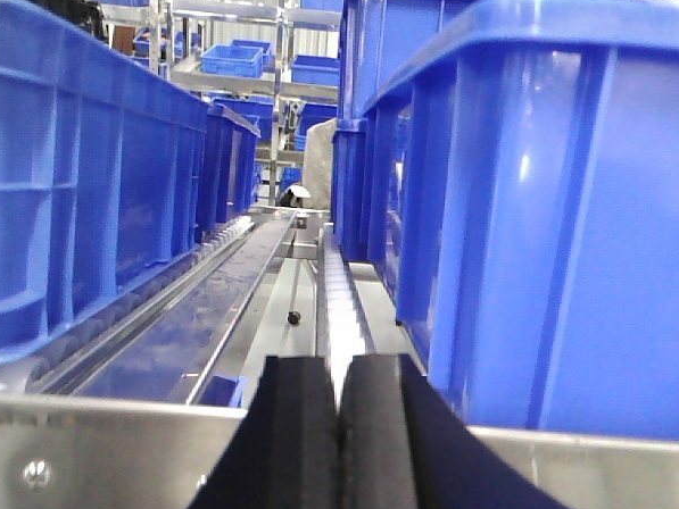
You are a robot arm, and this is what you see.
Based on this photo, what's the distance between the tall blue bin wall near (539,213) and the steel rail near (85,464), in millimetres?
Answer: I get 196 mm.
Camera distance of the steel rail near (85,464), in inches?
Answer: I'd say 8.6 in.
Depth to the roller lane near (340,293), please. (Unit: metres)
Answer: It's about 0.488 m away.
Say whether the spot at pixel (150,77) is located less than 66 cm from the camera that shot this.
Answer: yes
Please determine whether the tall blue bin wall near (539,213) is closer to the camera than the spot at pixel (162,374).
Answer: yes
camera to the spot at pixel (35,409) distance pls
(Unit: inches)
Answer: Somewhere near 8.6 in.
